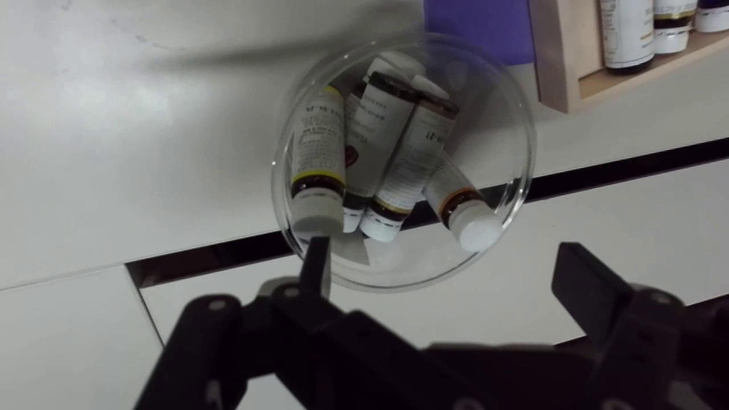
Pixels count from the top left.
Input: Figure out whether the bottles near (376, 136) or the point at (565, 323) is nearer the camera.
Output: bottles near (376, 136)
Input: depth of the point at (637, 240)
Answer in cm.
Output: 35.0
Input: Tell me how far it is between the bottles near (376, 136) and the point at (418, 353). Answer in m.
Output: 0.125
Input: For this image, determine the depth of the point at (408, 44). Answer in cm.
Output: 22.6
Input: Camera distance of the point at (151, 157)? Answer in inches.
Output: 8.7
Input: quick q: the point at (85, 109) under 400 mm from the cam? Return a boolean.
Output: true
